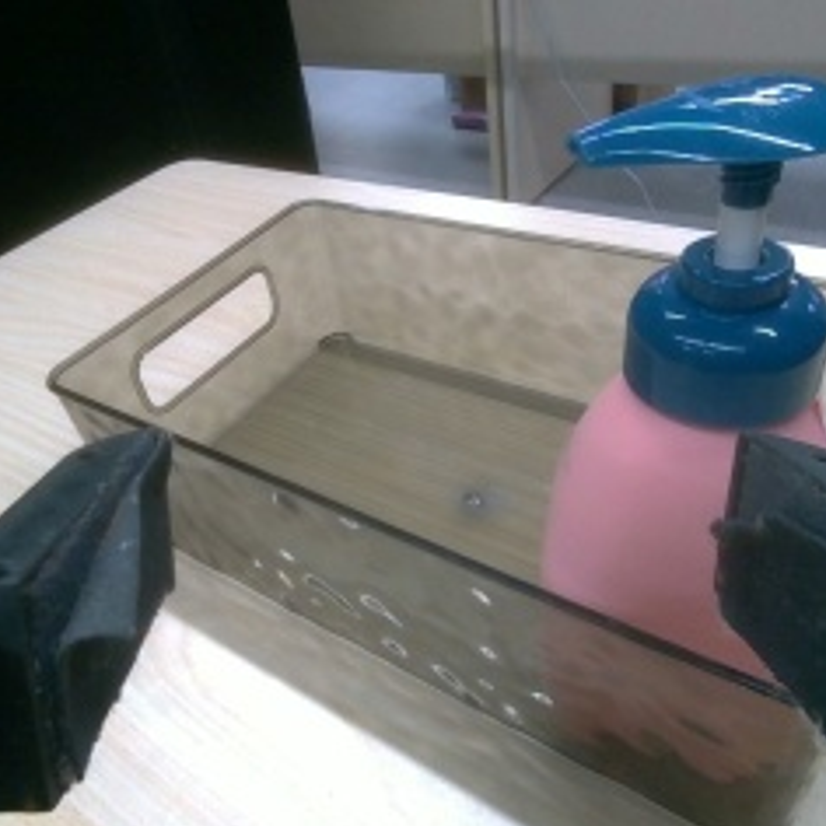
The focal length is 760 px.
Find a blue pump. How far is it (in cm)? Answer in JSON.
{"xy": [726, 316], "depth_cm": 14.1}
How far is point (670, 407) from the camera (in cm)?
15.0
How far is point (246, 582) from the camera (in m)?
0.28
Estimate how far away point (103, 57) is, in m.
1.21
